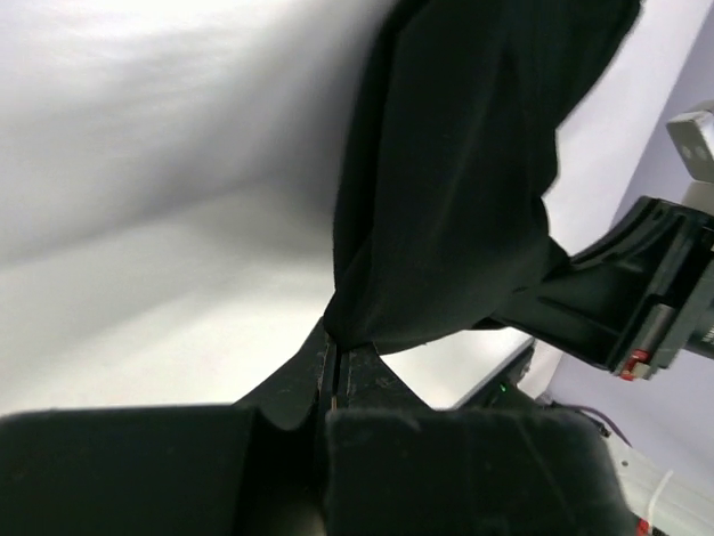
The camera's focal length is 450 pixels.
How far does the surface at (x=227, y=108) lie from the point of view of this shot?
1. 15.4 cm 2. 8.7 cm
1
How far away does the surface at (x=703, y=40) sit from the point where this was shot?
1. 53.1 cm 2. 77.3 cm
1
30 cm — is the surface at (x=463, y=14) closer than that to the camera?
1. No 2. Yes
2
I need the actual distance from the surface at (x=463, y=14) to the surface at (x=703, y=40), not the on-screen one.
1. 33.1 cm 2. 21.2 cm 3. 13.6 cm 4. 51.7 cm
4
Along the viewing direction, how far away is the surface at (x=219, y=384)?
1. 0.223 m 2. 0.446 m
1
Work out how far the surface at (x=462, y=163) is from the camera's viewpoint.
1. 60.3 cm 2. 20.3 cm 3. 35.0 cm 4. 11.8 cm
2
